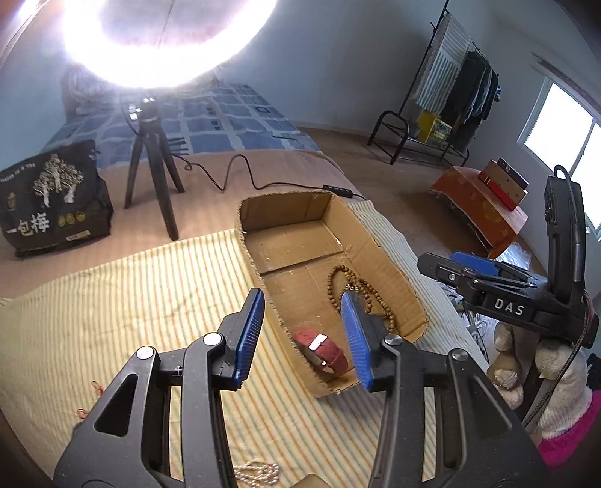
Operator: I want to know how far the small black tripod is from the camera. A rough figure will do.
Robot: 11 inches.
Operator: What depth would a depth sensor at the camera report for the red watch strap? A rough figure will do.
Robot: 8 inches.
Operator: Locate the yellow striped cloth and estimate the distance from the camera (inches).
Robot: (120, 300), 8 inches
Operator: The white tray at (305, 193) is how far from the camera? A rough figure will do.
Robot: No white tray in this image.
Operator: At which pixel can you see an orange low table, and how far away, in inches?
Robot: (479, 210), 48 inches
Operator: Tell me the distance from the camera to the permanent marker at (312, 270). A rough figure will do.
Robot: Not in frame.
